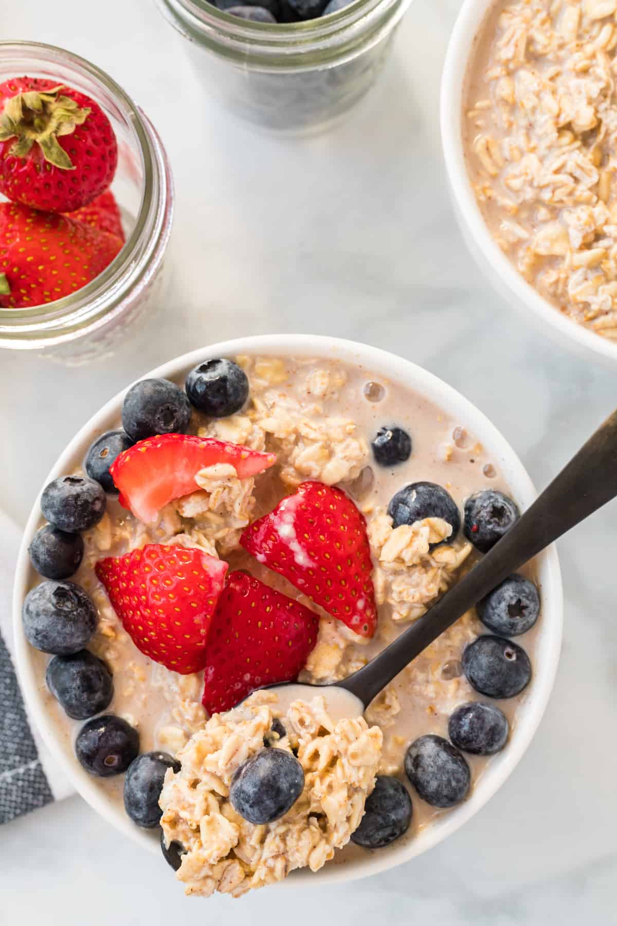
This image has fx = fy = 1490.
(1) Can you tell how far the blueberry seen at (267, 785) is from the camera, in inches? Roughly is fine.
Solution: About 13 inches
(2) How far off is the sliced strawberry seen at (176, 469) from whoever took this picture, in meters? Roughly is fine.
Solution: About 0.35 meters
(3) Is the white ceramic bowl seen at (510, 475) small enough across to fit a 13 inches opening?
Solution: Yep
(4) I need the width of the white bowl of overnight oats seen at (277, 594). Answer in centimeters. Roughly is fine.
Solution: About 13 centimeters
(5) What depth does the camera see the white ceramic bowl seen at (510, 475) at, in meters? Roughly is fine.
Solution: About 0.37 meters
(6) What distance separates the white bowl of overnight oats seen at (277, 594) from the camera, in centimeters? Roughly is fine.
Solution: About 36 centimeters
